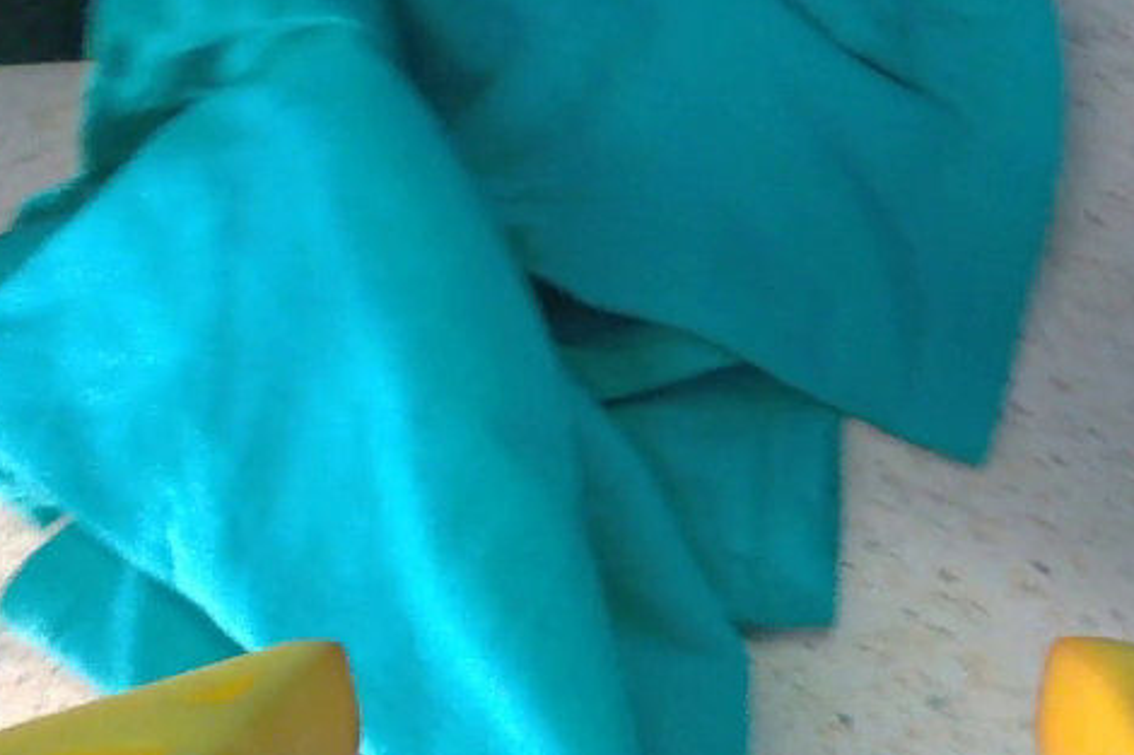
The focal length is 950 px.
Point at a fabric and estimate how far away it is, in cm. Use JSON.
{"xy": [471, 278], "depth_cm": 19.2}
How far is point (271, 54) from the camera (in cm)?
21.1
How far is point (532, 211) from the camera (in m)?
0.236
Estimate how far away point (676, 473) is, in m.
0.226
